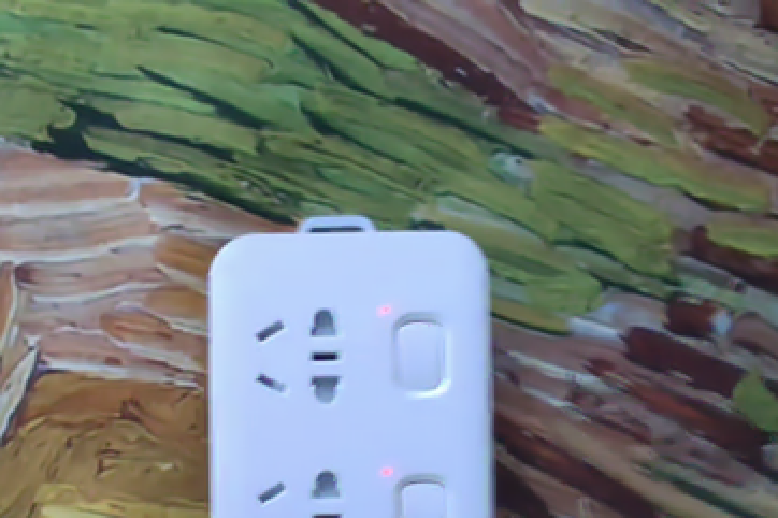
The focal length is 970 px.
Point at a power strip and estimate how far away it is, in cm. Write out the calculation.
Location: (351, 319)
Edges: (212, 450), (491, 445)
Span in pixels = √((491 - 212)² + (450 - 445)²) = 279 px
True span ≈ 7.0 cm
Distance from the camera = focal length · true span / span in pixels = 970 · 7.0 / 279 = 24.3 cm
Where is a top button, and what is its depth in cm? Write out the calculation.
Location: (418, 334)
Edges: (420, 321), (420, 390)
Span in pixels = 390 - 321 = 69 px
True span ≈ 1.8 cm
Distance from the camera = focal length · true span / span in pixels = 970 · 1.8 / 69 = 25.3 cm
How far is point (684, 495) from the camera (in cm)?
28.7
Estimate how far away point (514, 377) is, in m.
0.286
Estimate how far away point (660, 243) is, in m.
0.287
